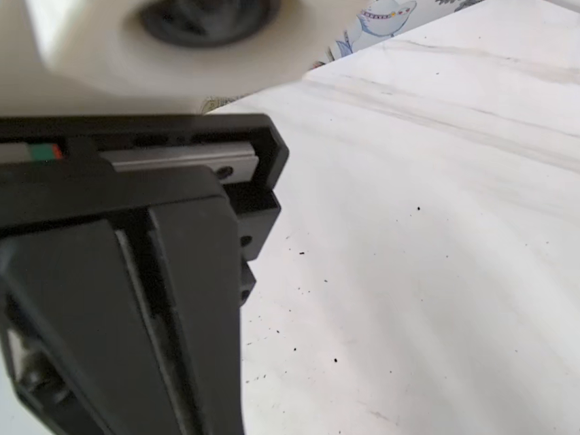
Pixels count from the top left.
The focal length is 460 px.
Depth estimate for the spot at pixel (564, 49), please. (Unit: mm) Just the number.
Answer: 470
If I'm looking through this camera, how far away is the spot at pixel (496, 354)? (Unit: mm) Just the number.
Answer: 248
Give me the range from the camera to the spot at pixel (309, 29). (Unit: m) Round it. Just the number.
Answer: 0.07
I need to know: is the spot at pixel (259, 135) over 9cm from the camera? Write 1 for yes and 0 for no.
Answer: 1
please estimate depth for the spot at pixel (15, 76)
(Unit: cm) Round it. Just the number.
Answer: 10
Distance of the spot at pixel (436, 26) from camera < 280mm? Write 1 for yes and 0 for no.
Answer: 0
